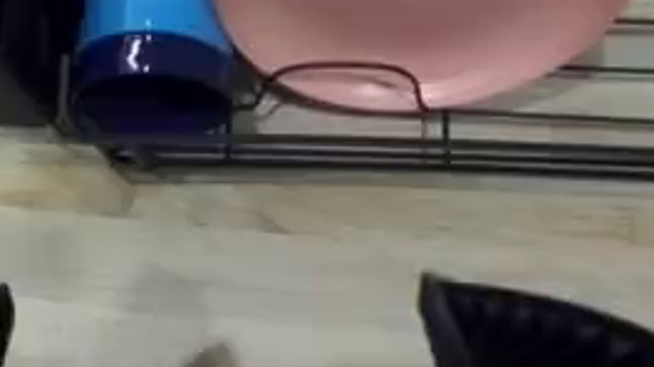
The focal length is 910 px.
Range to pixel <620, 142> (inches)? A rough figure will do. 20 in
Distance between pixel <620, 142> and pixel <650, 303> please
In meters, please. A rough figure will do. 0.09 m
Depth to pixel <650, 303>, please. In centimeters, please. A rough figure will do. 48 cm
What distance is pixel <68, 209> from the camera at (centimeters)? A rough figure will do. 46 cm
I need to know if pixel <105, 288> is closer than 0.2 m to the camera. no
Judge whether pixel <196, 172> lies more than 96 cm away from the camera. no
